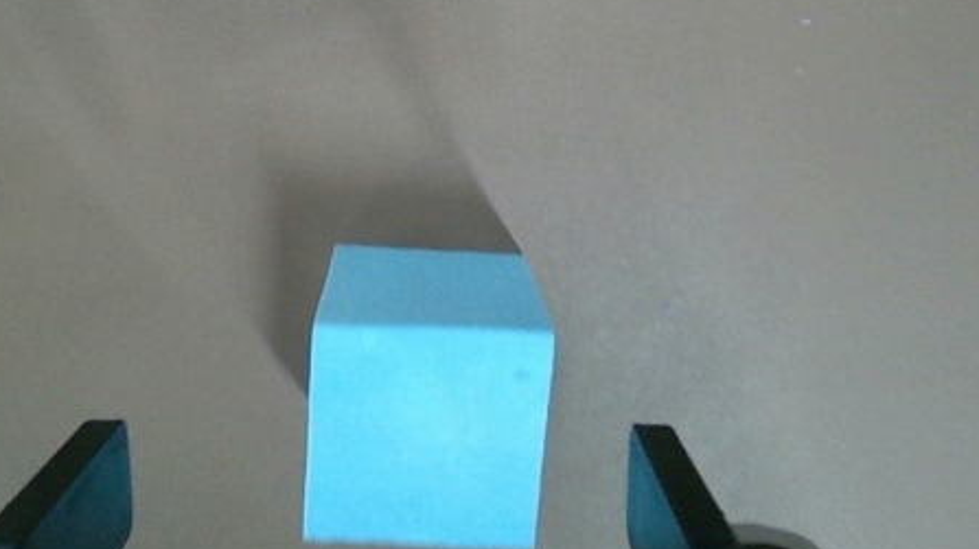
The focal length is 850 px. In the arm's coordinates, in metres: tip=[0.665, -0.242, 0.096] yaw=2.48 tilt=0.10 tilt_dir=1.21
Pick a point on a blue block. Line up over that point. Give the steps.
Blue block: pixel (430, 396)
Going straight down, the gripper lands at: (384, 368)
Offset right in the image: about 0.011 m
Offset up in the image: about -0.008 m
Image right, in the arm's axes = (cos(yaw), sin(yaw)) = (cos(2.48), sin(2.48)) = (-0.789, 0.614)
Image up, in the arm's axes = (-sin(yaw), cos(yaw)) = (-0.614, -0.789)
Move = offset right * image right + offset up * image up = 0.011 * (-0.789, 0.614) + (-0.008) * (-0.614, -0.789) = (-0.004, 0.013) m
New position = tip + move = (0.665, -0.242) + (-0.004, 0.013) = (0.661, -0.229) m
Length of the move = sqrt((-0.004)^2 + 0.013^2) = 0.014 m
Lined up to begin with (within 0.02 m)? 0.014 < 0.02, so yes
